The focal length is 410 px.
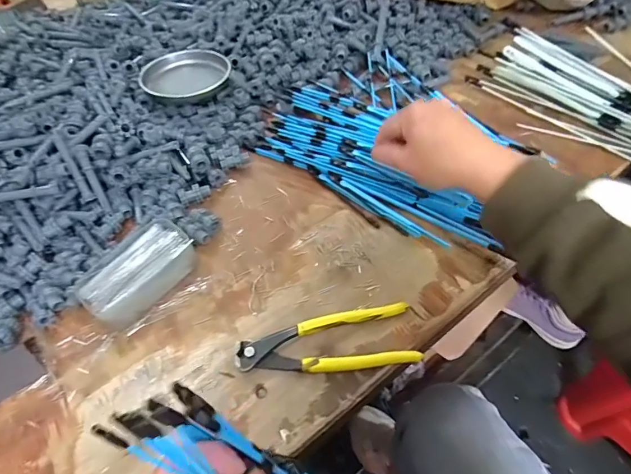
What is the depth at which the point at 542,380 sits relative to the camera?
3.408ft

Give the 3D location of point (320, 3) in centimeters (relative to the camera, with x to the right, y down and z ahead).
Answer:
(0.7, -38.5, 67.6)

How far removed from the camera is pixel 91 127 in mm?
530

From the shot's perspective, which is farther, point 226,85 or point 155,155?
point 226,85

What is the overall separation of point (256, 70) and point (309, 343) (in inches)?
16.96

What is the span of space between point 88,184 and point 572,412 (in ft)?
3.754

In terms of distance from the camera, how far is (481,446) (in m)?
0.408

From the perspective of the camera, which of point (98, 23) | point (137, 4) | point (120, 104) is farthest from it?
point (137, 4)

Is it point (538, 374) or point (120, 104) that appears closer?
point (120, 104)

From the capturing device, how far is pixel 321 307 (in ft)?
1.320

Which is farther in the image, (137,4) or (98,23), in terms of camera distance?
(137,4)

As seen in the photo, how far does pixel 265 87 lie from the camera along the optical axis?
60.7 centimetres

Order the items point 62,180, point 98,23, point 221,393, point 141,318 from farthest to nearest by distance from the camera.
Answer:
1. point 98,23
2. point 62,180
3. point 141,318
4. point 221,393

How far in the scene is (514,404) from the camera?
1058 mm

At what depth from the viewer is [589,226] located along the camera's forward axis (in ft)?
0.875

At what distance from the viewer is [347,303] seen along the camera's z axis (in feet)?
1.322

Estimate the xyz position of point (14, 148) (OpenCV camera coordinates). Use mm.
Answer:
(-376, -110, 503)

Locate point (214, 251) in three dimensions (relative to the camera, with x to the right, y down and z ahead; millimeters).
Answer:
(-114, 16, 460)

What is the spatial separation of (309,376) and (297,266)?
0.119 metres

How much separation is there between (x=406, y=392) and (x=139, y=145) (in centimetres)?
83.6

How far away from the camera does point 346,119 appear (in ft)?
1.757

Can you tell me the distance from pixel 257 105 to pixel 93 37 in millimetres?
344

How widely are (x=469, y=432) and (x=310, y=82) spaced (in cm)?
49.5
